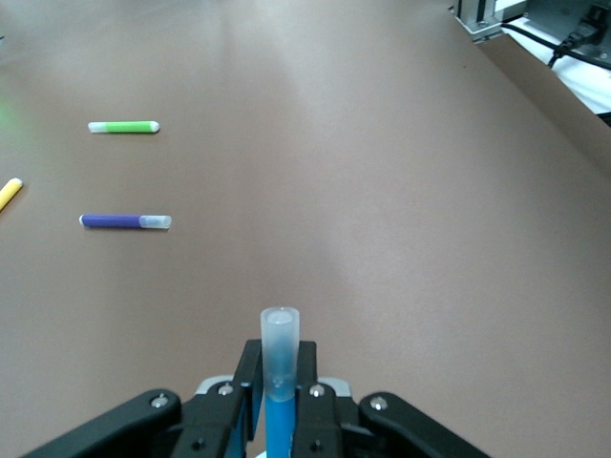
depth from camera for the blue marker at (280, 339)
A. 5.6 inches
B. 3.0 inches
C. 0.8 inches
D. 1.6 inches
A
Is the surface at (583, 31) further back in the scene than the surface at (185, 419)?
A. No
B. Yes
B
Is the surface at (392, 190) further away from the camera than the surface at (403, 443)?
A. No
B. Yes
B
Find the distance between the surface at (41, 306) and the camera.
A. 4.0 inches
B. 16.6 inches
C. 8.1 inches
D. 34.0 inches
B
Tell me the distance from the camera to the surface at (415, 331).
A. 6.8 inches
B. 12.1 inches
B
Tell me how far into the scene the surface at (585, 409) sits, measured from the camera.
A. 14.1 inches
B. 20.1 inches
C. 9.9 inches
C
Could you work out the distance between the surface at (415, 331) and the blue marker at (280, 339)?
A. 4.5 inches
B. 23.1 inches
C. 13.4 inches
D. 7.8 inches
D
